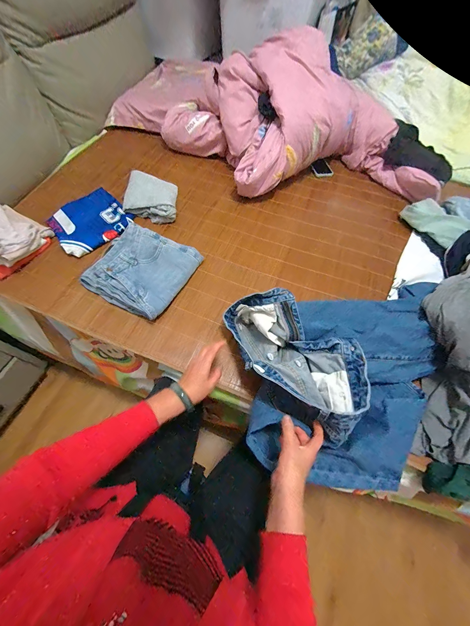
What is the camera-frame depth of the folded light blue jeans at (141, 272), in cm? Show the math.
Edges: (166, 237), (115, 305)
Physical span parallel to the image plane ≈ 24.5 cm
Apparent span = √((166 − 115)² + (305 − 237)²) = 85 px
Focal length ≈ 240 px
Depth = focal length × physical span / apparent span = 240 × 24.5 / 85 = 69.2 cm
